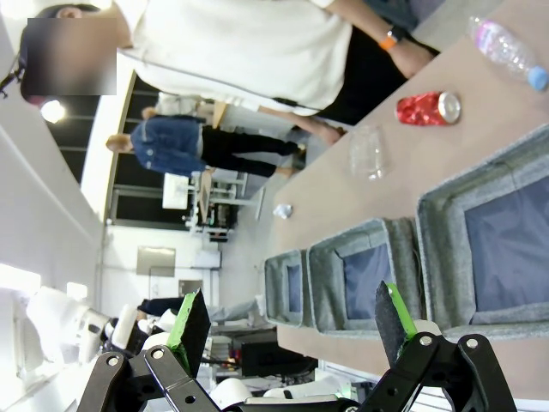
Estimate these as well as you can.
Q1. Which is farther from the spot the photo was taken from, the point at column 264, row 62 or the point at column 515, row 202?
A: the point at column 264, row 62
B: the point at column 515, row 202
A1. A

Q2. Looking at this photo, what's the depth of the point at column 117, row 305?
A: 2.353m
B: 4.957m
C: 10.440m
D: 21.987m
A2. B

Q3. Tell me if the point at column 449, row 220 is beyond 0.8m from the camera.
A: No
B: Yes
A3. A

Q4. The point at column 148, row 217 and the point at column 249, row 49: which of them is farther from the lens?
A: the point at column 148, row 217
B: the point at column 249, row 49
A4. A

Q5. How far is the point at column 264, row 62 to the point at column 117, row 305?
A: 14.131m
B: 5.482m
C: 8.802m
A5. B

